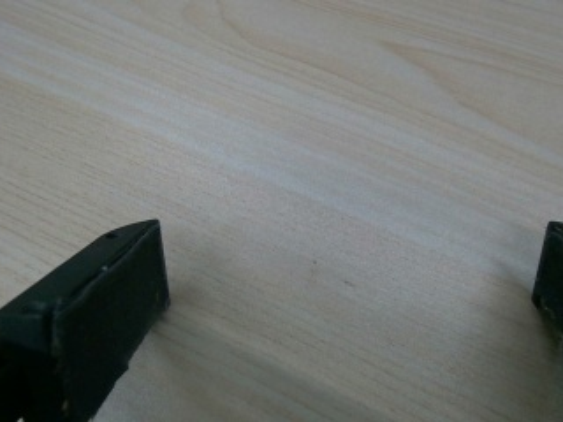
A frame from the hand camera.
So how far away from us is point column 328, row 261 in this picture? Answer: 10.3 cm
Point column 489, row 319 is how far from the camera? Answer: 9.2 cm
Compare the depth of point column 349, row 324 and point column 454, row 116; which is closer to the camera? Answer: point column 349, row 324
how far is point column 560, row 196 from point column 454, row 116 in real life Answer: 4.0 cm
